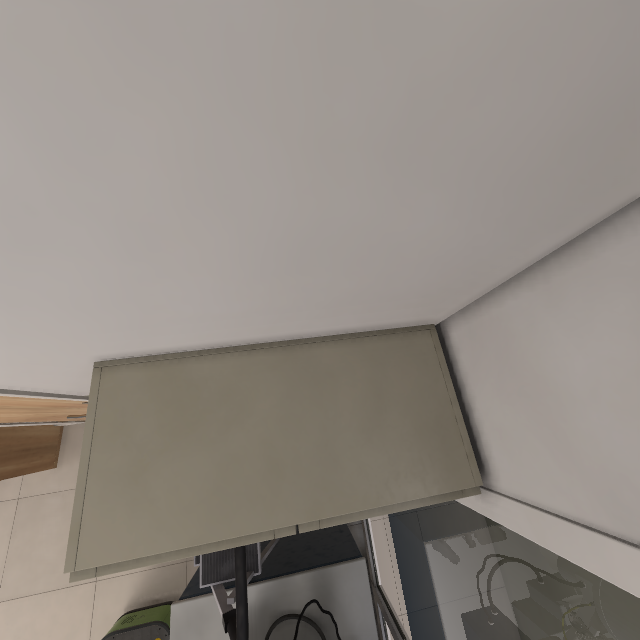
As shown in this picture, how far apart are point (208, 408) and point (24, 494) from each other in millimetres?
2604

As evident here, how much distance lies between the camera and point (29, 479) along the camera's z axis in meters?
1.98

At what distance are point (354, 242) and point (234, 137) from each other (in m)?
0.18

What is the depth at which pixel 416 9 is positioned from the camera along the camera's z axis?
139 millimetres

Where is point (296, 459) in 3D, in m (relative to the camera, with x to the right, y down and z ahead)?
(-0.055, 0.324, 0.601)

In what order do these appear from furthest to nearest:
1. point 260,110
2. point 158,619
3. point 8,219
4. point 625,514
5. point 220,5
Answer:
1. point 158,619
2. point 625,514
3. point 8,219
4. point 260,110
5. point 220,5

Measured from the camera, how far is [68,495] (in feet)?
6.45

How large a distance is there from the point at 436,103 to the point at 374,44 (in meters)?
0.06

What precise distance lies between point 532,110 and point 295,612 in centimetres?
199.3

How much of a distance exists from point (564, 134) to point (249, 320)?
50.0cm

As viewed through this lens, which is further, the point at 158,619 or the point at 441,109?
the point at 158,619

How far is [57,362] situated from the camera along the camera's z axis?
61.2 centimetres

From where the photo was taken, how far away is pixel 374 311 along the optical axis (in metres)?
0.59

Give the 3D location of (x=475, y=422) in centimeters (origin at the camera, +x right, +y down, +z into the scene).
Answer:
(39.9, 26.3, 66.3)

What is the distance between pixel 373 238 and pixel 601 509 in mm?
549

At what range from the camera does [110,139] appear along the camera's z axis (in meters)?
0.18

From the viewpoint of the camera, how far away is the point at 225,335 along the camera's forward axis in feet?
1.98

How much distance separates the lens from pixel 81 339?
0.50 meters

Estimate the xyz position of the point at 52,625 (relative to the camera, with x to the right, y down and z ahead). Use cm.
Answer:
(-178.3, 203.6, 172.4)

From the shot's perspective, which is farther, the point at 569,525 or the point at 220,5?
the point at 569,525

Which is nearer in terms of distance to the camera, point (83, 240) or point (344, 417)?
point (83, 240)

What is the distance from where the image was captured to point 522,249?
41.3cm

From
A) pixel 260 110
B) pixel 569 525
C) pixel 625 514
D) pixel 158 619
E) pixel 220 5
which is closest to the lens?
pixel 220 5
